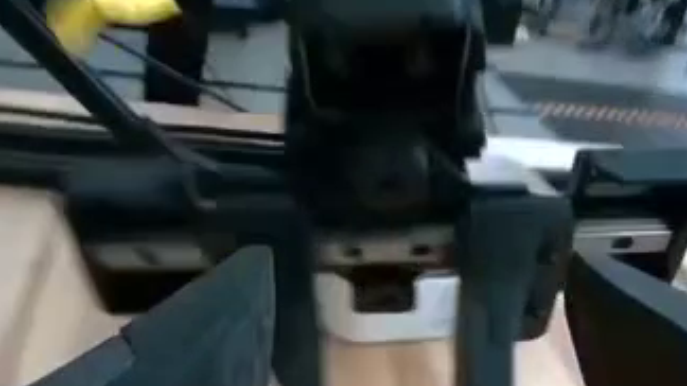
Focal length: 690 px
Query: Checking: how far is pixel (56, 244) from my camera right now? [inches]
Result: 19.7
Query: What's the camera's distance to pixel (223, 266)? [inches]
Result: 3.9
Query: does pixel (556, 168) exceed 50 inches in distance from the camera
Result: No.
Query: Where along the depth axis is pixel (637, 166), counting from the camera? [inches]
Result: 7.9
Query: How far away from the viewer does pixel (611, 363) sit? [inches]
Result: 3.6
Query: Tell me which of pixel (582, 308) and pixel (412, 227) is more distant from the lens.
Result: pixel (412, 227)
